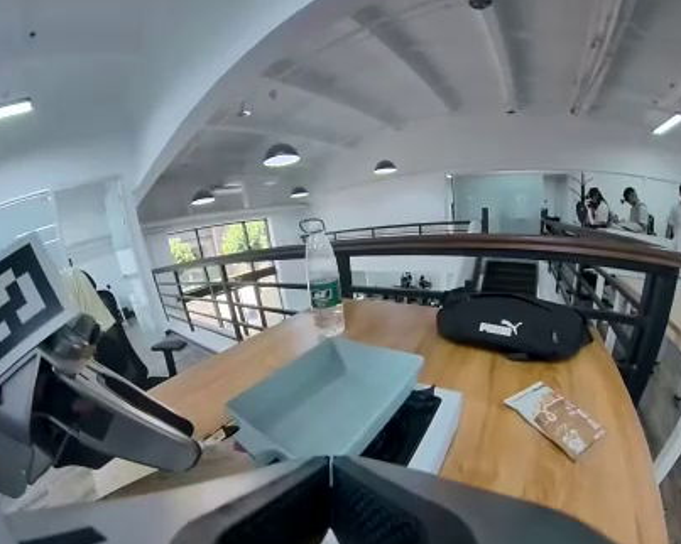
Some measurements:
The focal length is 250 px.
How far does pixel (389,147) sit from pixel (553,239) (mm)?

6128 mm

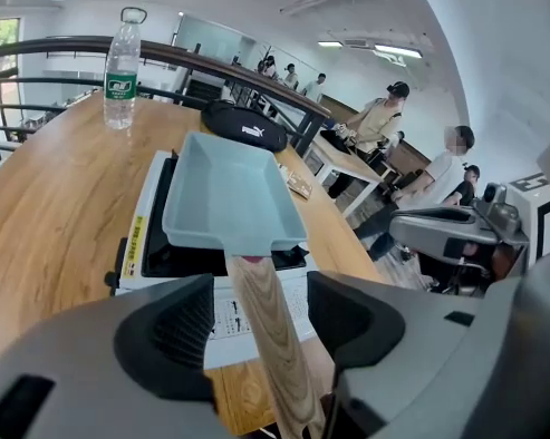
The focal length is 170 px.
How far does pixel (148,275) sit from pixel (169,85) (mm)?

5152 mm

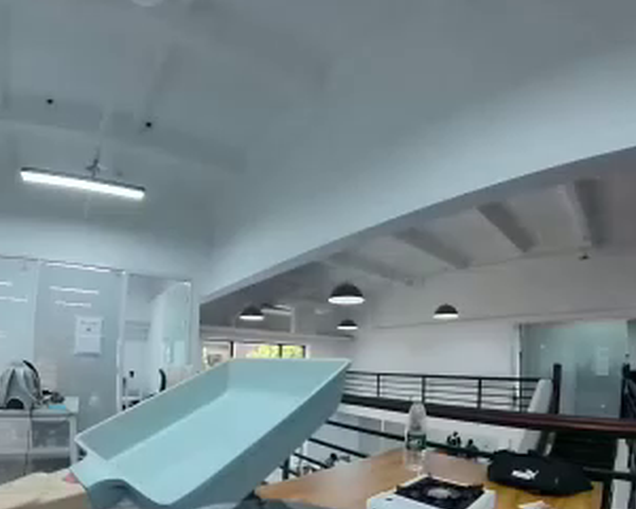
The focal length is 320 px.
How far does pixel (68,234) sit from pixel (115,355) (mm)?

1589 mm

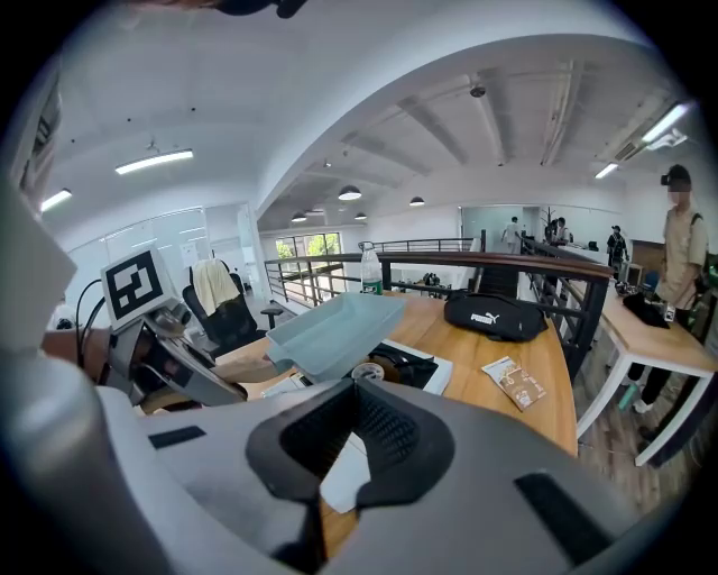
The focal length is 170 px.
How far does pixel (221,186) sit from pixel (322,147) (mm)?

2629 mm

